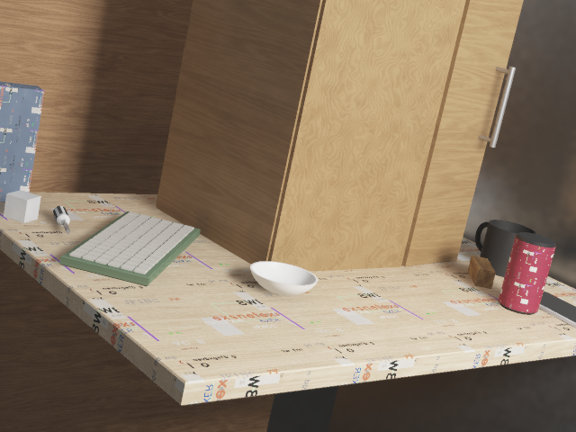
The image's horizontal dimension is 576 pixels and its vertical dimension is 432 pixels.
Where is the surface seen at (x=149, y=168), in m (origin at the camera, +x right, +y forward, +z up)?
(-0.288, 2.221, 0.098)

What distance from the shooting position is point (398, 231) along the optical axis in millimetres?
1817

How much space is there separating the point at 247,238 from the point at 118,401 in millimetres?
833

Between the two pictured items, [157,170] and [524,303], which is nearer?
[524,303]

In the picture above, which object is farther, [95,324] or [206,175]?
[206,175]

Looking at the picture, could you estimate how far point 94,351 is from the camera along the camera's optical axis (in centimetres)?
228.6

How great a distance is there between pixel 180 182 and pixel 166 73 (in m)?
0.413

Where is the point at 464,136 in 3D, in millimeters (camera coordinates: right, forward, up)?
(307, 1851, 138)

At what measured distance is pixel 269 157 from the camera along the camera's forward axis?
1651 mm

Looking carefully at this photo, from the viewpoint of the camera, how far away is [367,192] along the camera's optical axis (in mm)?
1739

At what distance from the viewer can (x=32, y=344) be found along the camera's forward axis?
2.187 meters

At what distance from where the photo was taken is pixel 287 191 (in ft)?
5.344

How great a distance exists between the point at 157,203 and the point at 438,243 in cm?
50.4

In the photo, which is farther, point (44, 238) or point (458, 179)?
point (458, 179)

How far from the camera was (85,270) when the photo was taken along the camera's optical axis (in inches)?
58.85

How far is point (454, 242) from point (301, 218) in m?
0.393

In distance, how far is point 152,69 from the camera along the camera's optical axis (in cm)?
214.9
